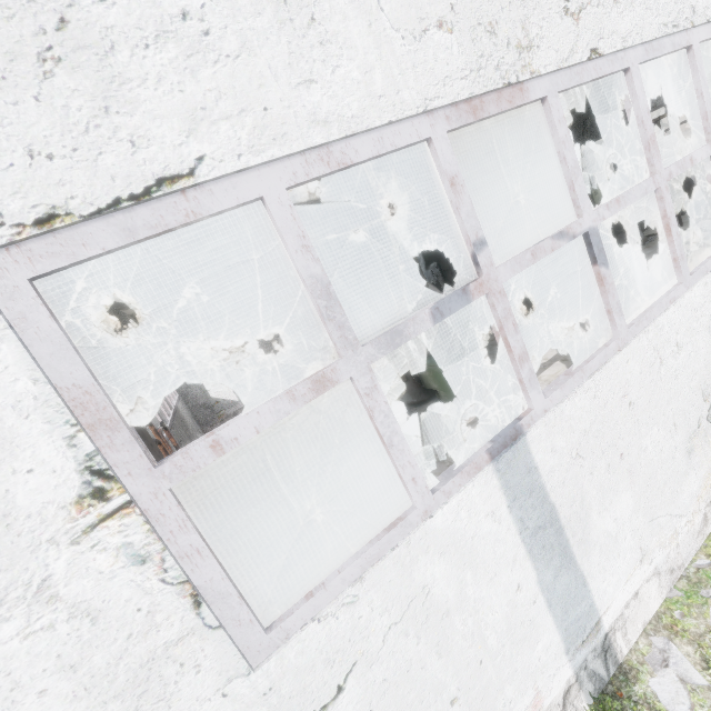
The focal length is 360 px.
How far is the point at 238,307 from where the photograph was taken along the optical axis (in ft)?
63.3

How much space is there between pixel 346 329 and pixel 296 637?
6.09 ft

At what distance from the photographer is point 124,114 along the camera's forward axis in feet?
5.59

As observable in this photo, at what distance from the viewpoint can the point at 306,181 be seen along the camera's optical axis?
7.00 ft

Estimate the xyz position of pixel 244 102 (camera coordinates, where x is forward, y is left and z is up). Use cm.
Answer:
(193, 60, 137)

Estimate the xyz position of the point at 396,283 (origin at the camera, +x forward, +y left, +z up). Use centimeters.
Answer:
(991, -113, 200)

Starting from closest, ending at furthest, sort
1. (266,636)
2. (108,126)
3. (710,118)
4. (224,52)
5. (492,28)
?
(108,126), (224,52), (266,636), (492,28), (710,118)

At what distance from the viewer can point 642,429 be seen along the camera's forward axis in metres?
3.54

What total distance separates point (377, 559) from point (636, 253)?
58.0ft

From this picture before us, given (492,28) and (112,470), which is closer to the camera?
(112,470)

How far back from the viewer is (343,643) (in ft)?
7.31

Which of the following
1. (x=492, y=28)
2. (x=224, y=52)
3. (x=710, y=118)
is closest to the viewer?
(x=224, y=52)

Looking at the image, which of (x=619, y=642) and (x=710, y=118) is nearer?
(x=619, y=642)

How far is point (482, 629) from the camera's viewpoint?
2.71 m

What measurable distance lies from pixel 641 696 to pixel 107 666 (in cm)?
434

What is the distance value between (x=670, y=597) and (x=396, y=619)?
3437mm

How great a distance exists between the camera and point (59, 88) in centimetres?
160

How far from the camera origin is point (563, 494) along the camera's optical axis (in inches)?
121

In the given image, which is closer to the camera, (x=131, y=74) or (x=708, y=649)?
(x=131, y=74)

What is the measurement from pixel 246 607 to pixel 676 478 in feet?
14.6

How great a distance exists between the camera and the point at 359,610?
2.27 m

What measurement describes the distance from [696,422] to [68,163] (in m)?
5.86

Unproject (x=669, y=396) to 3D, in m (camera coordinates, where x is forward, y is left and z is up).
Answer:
(3.73, -3.30, -0.43)
